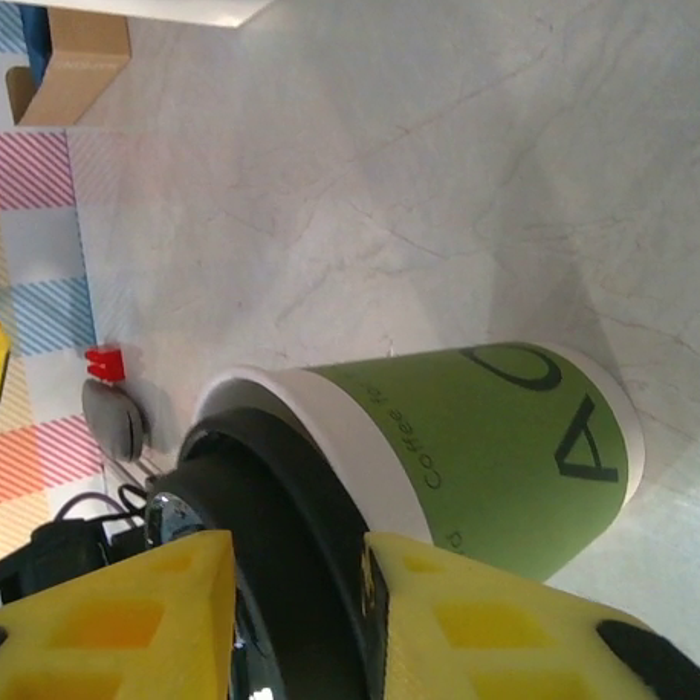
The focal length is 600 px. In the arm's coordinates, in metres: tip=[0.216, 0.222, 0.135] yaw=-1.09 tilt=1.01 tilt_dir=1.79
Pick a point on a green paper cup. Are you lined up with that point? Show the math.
Green paper cup: at (497, 454)
Spot straight below the gripper: (695, 399)
Gap right in the picture ≈ -0.011 m
Gap up in the picture ≈ -0.002 m
Picture right, in the arm's axes = (cos(yaw), sin(yaw)) = (cos(-1.09), sin(-1.09)) = (0.462, -0.887)
Picture up, in the arm's axes = (-sin(yaw), cos(yaw)) = (0.887, 0.462)
Move = gap right × picture right + gap up × picture up = -0.011 × (0.462, -0.887) + (-0.002) × (0.887, 0.462) = (-0.007, 0.009) m
New position = tip + move = (0.216, 0.222) + (-0.007, 0.009) = (0.209, 0.231) m
Distance to move = √((-0.007)² + 0.009²) = 0.011 m
Lined up (within 0.02 m)? 0.011 < 0.02, so yes
